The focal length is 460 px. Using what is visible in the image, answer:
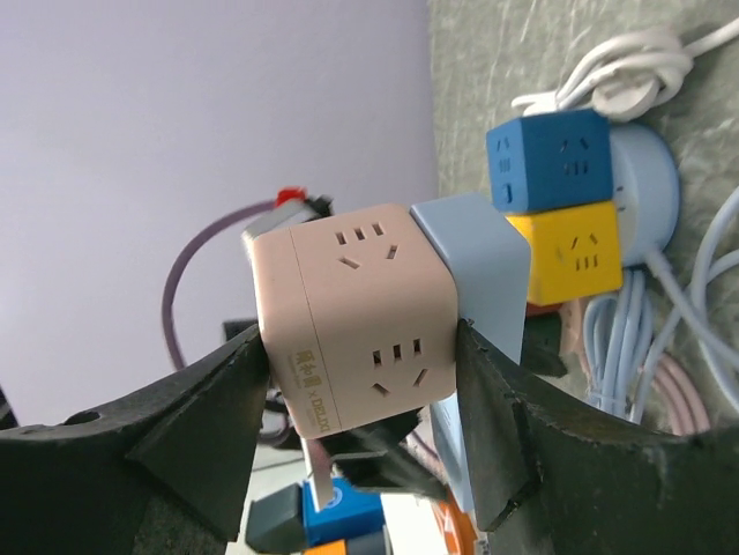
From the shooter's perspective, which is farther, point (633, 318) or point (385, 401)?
point (633, 318)

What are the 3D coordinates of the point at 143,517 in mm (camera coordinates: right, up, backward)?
(-36, -37, -68)

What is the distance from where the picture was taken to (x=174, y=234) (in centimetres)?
78.6

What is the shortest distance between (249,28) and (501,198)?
1.868 ft

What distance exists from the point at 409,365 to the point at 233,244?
2.327ft

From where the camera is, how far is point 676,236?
0.284 metres

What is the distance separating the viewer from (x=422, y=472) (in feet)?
0.682

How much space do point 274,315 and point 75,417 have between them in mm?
56

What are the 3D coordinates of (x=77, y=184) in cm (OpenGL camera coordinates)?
(-48.8, 14.7, -72.9)

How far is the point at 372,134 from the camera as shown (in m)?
0.784

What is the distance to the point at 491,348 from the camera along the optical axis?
115 millimetres

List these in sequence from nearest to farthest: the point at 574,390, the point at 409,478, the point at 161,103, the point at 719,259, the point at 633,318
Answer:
the point at 409,478
the point at 719,259
the point at 633,318
the point at 574,390
the point at 161,103

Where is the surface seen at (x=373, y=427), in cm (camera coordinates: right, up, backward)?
(-0.2, -7.4, -22.2)

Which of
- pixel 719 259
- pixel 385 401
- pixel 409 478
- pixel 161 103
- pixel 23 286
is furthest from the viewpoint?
pixel 23 286

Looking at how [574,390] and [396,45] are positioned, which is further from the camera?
[396,45]

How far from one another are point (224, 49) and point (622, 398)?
27.85 inches

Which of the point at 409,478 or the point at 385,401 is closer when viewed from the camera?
the point at 385,401

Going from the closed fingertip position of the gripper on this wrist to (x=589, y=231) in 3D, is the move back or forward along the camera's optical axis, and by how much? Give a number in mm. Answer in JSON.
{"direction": "forward", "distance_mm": 139}

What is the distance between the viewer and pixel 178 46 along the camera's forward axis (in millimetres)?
683

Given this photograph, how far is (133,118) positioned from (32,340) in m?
0.455

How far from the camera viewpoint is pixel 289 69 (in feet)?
2.371

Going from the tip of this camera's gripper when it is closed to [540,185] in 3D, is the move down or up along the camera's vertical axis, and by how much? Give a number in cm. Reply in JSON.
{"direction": "up", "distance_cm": 7.4}

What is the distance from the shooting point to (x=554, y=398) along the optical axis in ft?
0.274

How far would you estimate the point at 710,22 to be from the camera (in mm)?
235

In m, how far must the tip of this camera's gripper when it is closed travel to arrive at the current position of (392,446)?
0.093

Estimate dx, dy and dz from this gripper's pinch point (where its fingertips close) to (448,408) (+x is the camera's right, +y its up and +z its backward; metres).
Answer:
(0.040, -0.047, -0.074)

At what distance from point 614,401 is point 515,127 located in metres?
0.206
